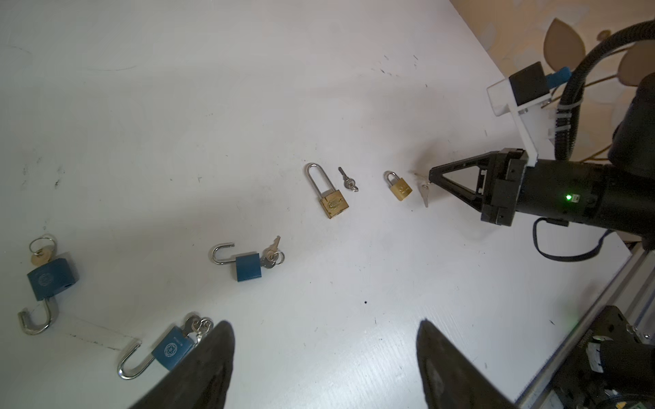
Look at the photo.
The along-axis distance from the fingertips to the brass padlock at pixel (x=333, y=202) works out to 7.9in.
The arm's lateral step to align the jaws with the brass padlock at pixel (x=333, y=202) is 0.4in to the right.
Centering the tool tip on the blue padlock at pixel (x=249, y=267) calls for a sideways translation of 3.1in to the left.
The blue padlock at pixel (x=249, y=267) appears at a camera distance of 9.5in.
